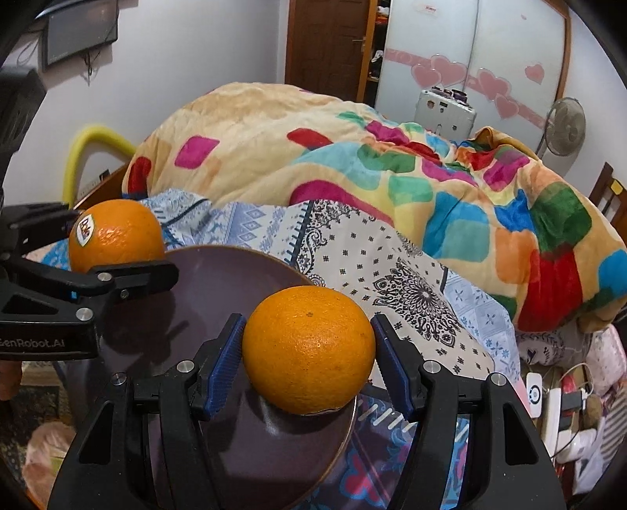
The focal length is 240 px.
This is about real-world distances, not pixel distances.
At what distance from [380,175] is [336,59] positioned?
221.1 cm

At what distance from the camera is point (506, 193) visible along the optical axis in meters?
0.429

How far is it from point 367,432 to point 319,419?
0.034 metres

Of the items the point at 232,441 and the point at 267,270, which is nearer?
the point at 232,441

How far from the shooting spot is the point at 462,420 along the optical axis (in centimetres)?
11.1

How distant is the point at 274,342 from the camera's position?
0.092 m

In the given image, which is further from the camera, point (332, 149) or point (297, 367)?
point (332, 149)

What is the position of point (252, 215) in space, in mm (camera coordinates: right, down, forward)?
(-73, -61, 319)

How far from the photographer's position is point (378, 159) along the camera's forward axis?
1.477 feet

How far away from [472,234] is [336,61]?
233.2 centimetres

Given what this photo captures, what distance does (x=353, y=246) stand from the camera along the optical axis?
0.270 meters

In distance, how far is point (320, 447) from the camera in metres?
0.096

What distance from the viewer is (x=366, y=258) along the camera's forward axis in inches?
10.43

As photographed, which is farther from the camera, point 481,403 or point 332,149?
point 332,149

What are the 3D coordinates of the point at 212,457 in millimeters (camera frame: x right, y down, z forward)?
(-52, 108, 93)

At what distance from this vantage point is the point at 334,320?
9.7 cm

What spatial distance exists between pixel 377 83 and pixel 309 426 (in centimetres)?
197.7

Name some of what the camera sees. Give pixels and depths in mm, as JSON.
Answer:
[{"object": "stickered orange", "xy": [116, 235], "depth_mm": 97}, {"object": "plain orange", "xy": [309, 348], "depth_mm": 88}]
